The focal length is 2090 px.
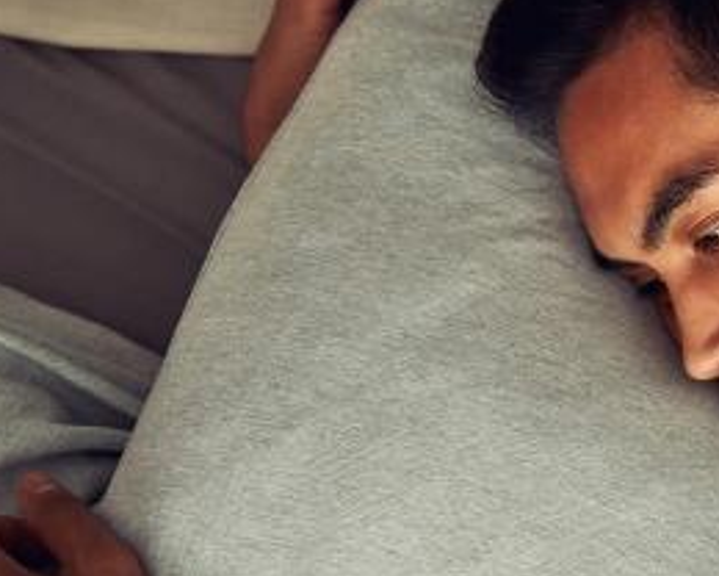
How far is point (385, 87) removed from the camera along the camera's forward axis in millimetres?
1257

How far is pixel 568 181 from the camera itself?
1216mm

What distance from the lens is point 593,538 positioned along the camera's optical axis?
106 cm

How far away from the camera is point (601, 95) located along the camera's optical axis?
1187mm

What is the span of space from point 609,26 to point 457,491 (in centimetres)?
30

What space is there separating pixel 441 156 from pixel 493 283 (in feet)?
0.33

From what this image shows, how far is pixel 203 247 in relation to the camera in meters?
1.48

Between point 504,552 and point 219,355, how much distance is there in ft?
0.69

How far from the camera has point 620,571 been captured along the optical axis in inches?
41.3

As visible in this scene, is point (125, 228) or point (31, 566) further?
point (125, 228)

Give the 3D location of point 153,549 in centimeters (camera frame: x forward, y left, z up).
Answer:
(115, 11, -14)

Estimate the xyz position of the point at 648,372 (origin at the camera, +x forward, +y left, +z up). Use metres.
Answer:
(1.13, -0.16, -0.05)

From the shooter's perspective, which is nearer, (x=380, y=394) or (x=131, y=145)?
(x=380, y=394)

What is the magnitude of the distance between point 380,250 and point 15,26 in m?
0.52

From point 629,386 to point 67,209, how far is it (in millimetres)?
526

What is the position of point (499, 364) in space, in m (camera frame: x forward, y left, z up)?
(1.12, -0.08, -0.04)

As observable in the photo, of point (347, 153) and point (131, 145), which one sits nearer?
point (347, 153)

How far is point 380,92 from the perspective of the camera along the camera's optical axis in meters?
1.26

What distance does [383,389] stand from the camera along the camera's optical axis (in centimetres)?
113

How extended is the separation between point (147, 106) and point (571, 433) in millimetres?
571

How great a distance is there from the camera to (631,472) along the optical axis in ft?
3.54
